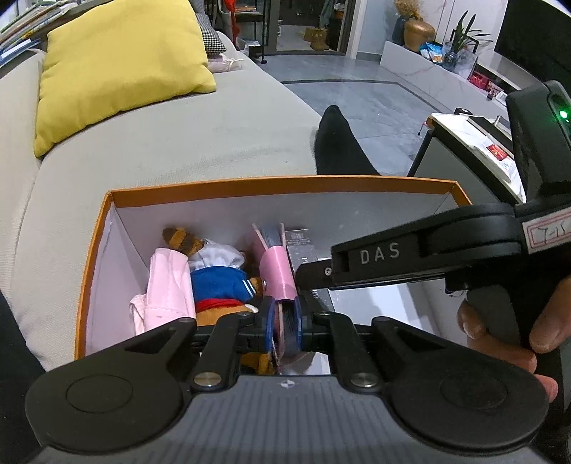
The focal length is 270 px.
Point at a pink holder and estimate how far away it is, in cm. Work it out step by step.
Pixel: (278, 273)
Edges: (260, 278), (292, 271)
Apparent size = sqrt((292 - 260)^2 + (278 - 271)^2) = 33 px
Real size: about 2.2 cm
Distance from the camera = focal length * real size / apparent size = 270 * 2.2 / 33 = 18.0 cm
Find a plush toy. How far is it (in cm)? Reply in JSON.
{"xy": [218, 282], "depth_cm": 18.8}
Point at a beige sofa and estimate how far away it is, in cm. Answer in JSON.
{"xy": [178, 150], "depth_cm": 36.4}
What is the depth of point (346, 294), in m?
0.26
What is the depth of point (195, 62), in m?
0.45
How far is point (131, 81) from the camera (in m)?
0.40
